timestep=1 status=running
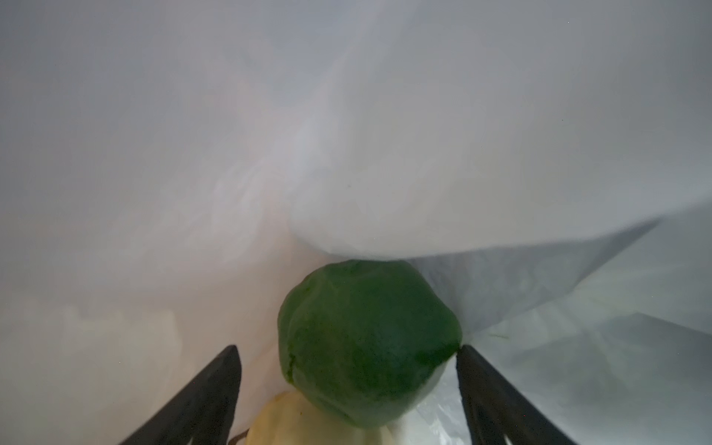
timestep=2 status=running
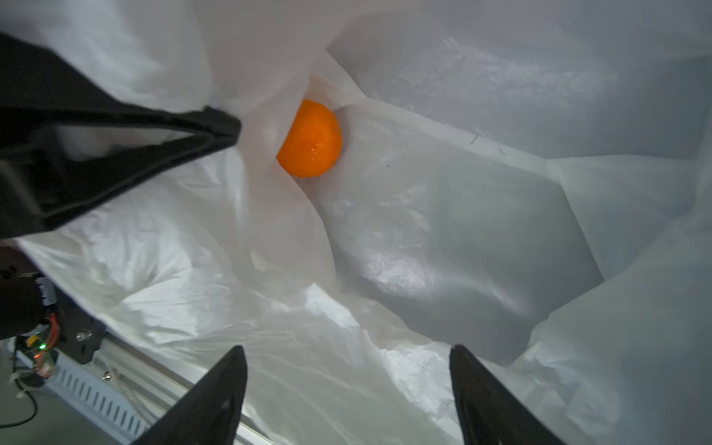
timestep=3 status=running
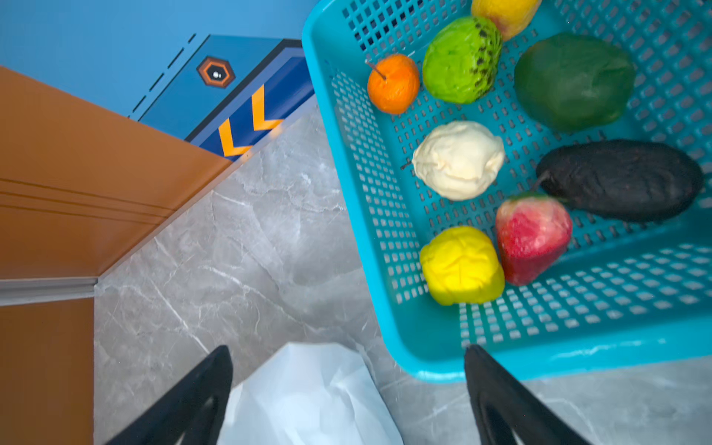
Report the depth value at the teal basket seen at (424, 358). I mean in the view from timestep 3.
About 17.2cm

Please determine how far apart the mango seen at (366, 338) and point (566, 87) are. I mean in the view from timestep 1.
About 12.2cm

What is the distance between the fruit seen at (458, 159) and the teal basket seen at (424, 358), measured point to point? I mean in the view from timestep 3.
About 15.0cm

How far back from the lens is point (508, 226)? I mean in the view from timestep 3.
About 20.2cm

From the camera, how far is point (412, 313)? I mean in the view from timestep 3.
About 20.6cm

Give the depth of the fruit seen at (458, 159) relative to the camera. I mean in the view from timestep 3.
About 21.5cm

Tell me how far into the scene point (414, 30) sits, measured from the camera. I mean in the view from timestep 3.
About 30.1cm

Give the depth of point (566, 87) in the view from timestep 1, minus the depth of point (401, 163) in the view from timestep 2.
-12.9cm

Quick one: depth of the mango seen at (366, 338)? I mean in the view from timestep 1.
About 8.8cm

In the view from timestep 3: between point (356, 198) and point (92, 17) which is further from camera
Point (92, 17)

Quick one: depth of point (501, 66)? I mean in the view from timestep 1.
About 11.4cm

